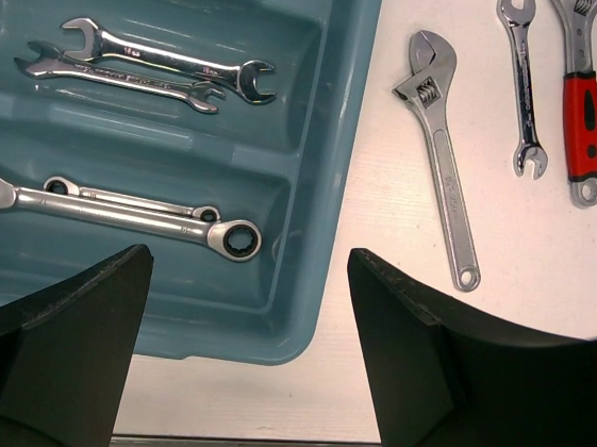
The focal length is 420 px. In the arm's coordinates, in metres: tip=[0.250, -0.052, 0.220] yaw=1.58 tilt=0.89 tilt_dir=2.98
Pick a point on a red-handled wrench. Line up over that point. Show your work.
Red-handled wrench: pixel (580, 95)
Where the gripper would land: (209, 226)
Gap right in the picture ≈ 0.354 m
Gap up in the picture ≈ 0.124 m
Picture right, in the arm's axes = (cos(yaw), sin(yaw)) = (cos(1.58), sin(1.58)) = (-0.009, 1.000)
Picture up, in the arm's axes = (-sin(yaw), cos(yaw)) = (-1.000, -0.009)
Move = gap right × picture right + gap up × picture up = 0.354 × (-0.009, 1.000) + 0.124 × (-1.000, -0.009) = (-0.127, 0.353) m
Goal = tip + move = (0.250, -0.052) + (-0.127, 0.353) = (0.123, 0.301) m
Distance to move = √((-0.127)² + 0.353²) = 0.375 m
Already lined up (within 0.02 m)? 0.375 ≥ 0.02, so no
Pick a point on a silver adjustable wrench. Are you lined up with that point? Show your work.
Silver adjustable wrench: pixel (441, 159)
Where the gripper would land: (209, 226)
Gap right in the picture ≈ 0.211 m
Gap up in the picture ≈ 0.060 m
Picture right, in the arm's axes = (cos(yaw), sin(yaw)) = (cos(1.58), sin(1.58)) = (-0.009, 1.000)
Picture up, in the arm's axes = (-sin(yaw), cos(yaw)) = (-1.000, -0.009)
Move = gap right × picture right + gap up × picture up = 0.211 × (-0.009, 1.000) + 0.060 × (-1.000, -0.009) = (-0.062, 0.210) m
Goal = tip + move = (0.250, -0.052) + (-0.062, 0.210) = (0.188, 0.158) m
Distance to move = √((-0.062)² + 0.210²) = 0.219 m
Lined up (within 0.02 m)? 0.219 ≥ 0.02, so no
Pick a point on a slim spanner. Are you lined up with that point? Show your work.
Slim spanner: pixel (523, 84)
Where the gripper would land: (209, 226)
Gap right in the picture ≈ 0.301 m
Gap up in the picture ≈ 0.134 m
Picture right, in the arm's axes = (cos(yaw), sin(yaw)) = (cos(1.58), sin(1.58)) = (-0.009, 1.000)
Picture up, in the arm's axes = (-sin(yaw), cos(yaw)) = (-1.000, -0.009)
Move = gap right × picture right + gap up × picture up = 0.301 × (-0.009, 1.000) + 0.134 × (-1.000, -0.009) = (-0.137, 0.300) m
Goal = tip + move = (0.250, -0.052) + (-0.137, 0.300) = (0.113, 0.248) m
Distance to move = √((-0.137)² + 0.300²) = 0.330 m
Lined up (within 0.02 m)? 0.330 ≥ 0.02, so no
